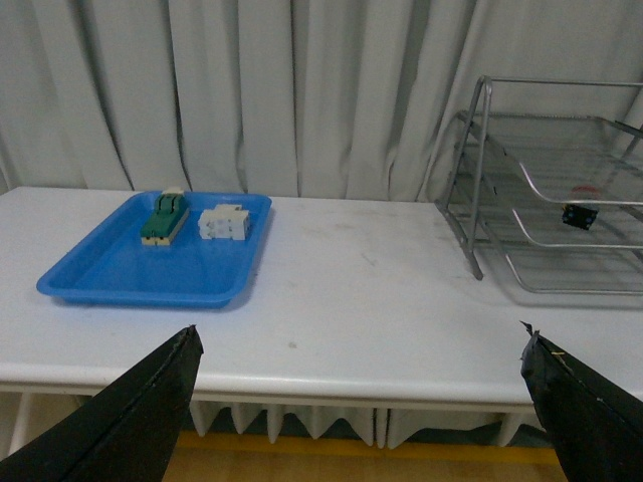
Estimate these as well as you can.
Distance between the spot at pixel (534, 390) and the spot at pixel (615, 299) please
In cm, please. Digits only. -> 59.3
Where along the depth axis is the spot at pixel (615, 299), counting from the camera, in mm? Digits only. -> 561
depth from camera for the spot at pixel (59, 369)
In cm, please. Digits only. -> 42.6
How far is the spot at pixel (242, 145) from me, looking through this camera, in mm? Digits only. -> 767
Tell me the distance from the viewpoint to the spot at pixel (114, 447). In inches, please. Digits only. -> 2.6
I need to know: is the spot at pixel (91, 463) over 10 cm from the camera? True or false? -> False
